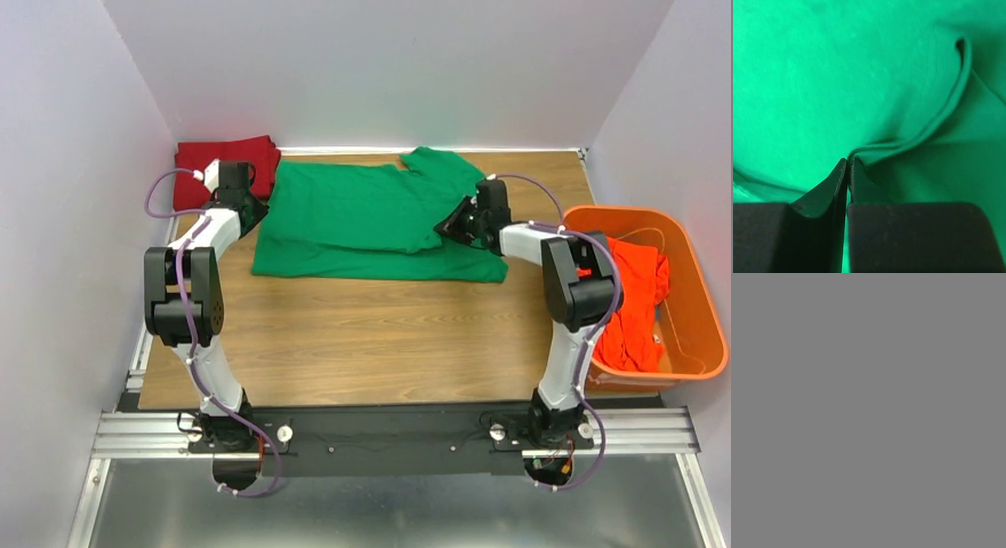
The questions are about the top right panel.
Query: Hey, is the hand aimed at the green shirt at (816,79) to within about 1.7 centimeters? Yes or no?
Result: No
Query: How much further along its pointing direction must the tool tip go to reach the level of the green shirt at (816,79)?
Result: 3.3 inches
